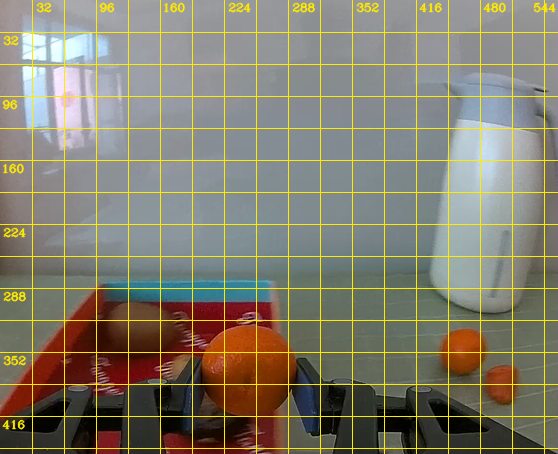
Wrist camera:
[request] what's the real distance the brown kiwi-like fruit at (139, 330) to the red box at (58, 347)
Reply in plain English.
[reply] The distance is about 72 mm.
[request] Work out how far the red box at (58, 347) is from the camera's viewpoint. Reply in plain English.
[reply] 223 mm, roughly.
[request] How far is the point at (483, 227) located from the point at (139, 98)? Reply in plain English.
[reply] The distance is about 441 mm.
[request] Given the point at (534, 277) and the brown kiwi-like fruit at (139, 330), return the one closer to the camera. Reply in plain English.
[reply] Closer: the brown kiwi-like fruit at (139, 330)
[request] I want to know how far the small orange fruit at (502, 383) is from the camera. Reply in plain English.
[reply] Roughly 232 mm.
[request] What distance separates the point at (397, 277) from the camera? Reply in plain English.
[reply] It's roughly 453 mm from the lens.
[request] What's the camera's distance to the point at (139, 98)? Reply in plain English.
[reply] Depth: 434 mm.
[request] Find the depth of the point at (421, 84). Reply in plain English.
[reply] Its depth is about 416 mm.
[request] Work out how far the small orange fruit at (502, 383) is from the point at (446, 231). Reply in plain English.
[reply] Estimated: 189 mm.
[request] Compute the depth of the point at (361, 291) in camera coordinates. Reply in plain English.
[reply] It's 420 mm away.
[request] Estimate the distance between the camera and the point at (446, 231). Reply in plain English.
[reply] Roughly 379 mm from the viewpoint.
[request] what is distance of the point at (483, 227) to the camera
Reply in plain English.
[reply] Estimated at 339 mm.
